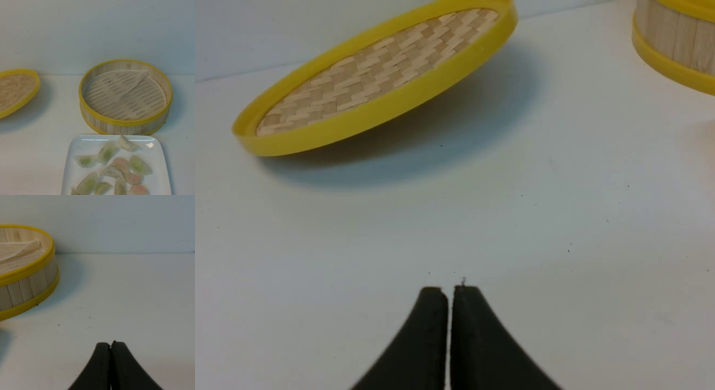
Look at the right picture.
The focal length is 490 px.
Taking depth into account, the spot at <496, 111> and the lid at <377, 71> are 11.6cm apart.
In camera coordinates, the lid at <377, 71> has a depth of 44.7cm.
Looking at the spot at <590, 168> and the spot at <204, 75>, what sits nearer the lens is the spot at <590, 168>.
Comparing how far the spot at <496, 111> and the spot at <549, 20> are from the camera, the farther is the spot at <549, 20>.
